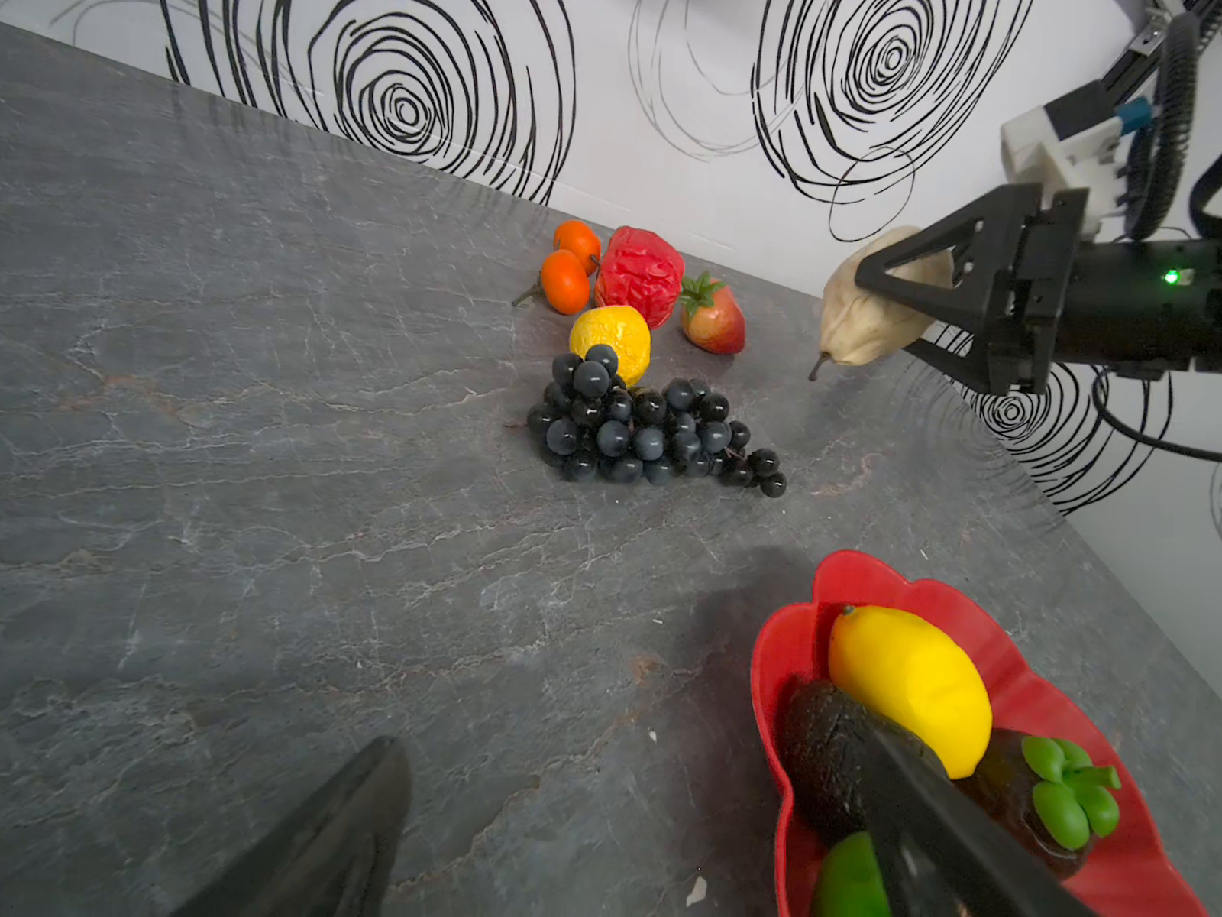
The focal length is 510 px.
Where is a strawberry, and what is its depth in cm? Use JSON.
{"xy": [711, 310], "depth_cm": 43.6}
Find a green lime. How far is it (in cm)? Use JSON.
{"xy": [848, 886], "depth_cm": 16.7}
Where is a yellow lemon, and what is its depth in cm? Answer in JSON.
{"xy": [899, 663], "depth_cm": 23.8}
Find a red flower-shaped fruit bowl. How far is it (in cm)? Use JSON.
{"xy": [1128, 880], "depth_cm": 25.1}
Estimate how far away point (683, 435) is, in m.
0.289
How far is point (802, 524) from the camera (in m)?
0.375
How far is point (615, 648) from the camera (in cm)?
24.6
